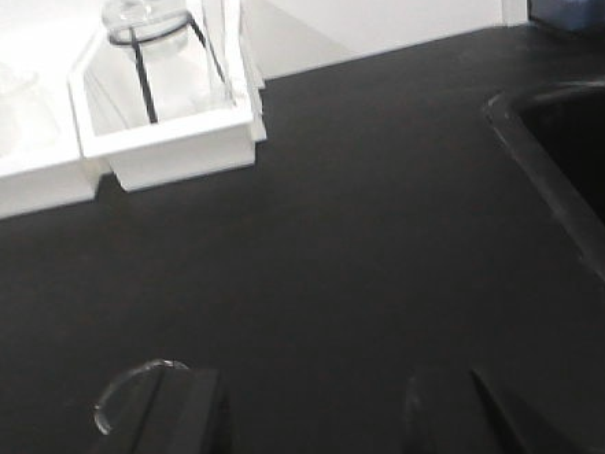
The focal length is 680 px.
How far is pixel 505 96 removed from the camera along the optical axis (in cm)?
64.0

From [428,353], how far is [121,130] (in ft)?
1.291

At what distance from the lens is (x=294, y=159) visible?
63.2 centimetres

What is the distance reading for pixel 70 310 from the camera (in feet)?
1.693

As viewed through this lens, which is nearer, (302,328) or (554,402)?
(554,402)

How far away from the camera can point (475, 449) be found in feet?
0.302

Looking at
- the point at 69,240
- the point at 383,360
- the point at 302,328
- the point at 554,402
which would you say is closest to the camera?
the point at 554,402

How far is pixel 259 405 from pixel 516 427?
1.034 feet

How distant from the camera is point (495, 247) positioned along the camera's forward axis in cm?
46.5

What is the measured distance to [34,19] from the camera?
765 millimetres

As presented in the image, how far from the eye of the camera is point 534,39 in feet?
2.404

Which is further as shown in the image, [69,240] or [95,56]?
[95,56]

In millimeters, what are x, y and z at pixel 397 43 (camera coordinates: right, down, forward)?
(112, -217, 801)

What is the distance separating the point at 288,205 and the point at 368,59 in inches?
11.72

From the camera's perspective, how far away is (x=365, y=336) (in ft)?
1.382

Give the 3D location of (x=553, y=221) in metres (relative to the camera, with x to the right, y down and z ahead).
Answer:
(0.176, -0.004, 0.474)

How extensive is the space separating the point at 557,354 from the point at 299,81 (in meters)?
0.494

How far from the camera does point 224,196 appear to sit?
1.981ft

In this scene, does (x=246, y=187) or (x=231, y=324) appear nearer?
(x=231, y=324)

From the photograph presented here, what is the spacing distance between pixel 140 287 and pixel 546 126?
389mm

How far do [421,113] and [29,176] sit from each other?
0.369 m

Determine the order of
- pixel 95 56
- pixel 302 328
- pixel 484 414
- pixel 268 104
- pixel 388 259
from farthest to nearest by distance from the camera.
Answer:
pixel 268 104
pixel 95 56
pixel 388 259
pixel 302 328
pixel 484 414

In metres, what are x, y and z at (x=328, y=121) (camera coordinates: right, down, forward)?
(0.026, -0.106, 0.683)
